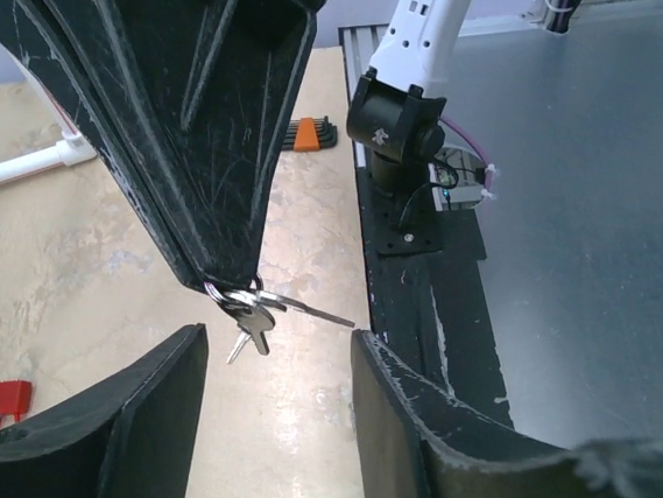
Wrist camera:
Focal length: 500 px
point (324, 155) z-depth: 63.0 cm
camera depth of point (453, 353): 47.7 cm
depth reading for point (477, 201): 56.8 cm
